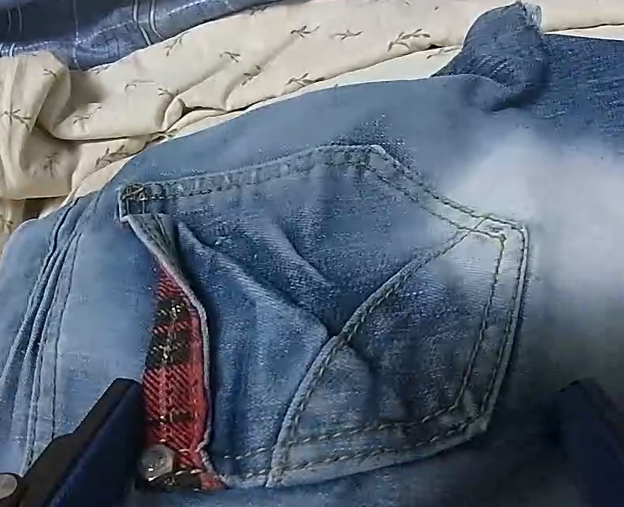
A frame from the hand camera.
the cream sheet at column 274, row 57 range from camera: 32.3 cm.
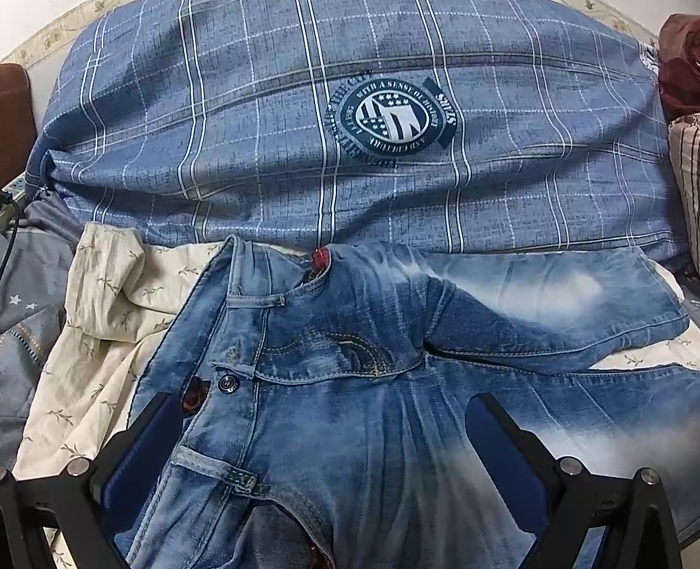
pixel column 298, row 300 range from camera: 30.2 cm.
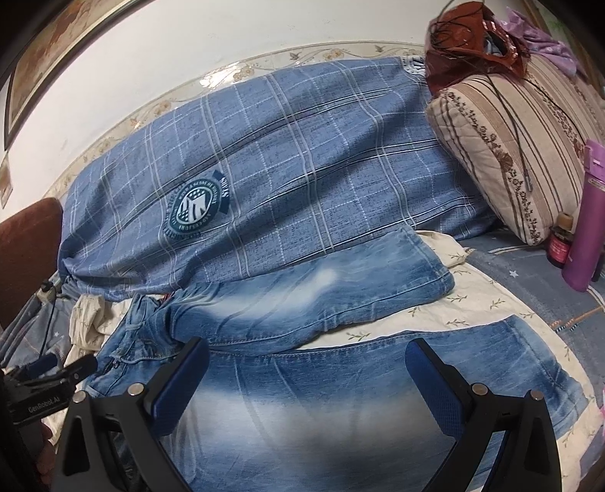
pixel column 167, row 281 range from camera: 43.0 cm.
